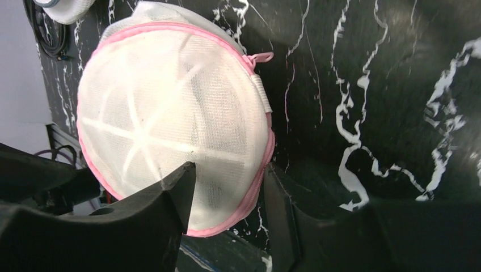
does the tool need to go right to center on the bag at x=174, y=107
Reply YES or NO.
NO.
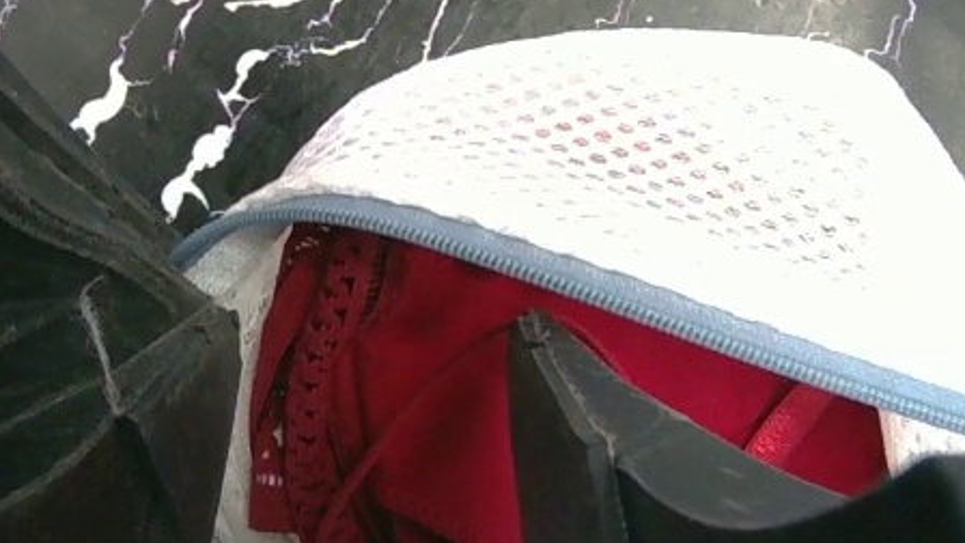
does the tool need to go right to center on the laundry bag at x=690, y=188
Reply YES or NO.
YES.
